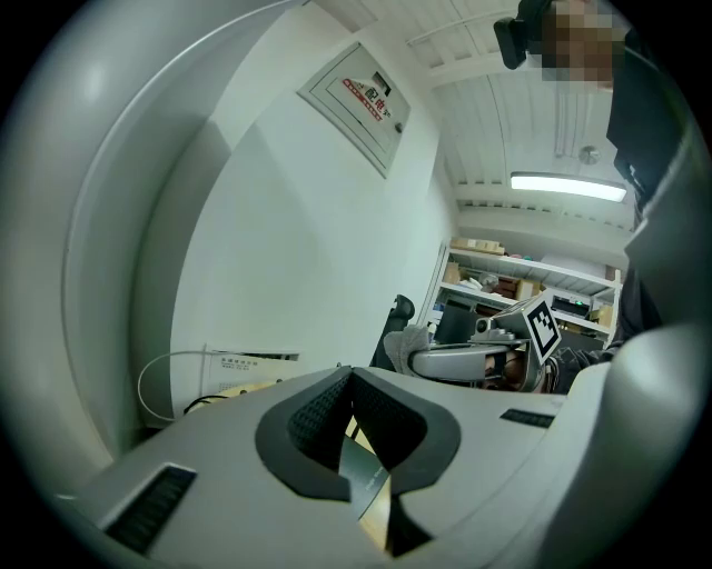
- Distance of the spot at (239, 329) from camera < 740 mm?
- Yes
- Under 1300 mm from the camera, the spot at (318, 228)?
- Yes
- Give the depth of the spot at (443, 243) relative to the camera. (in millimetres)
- About 1952 mm
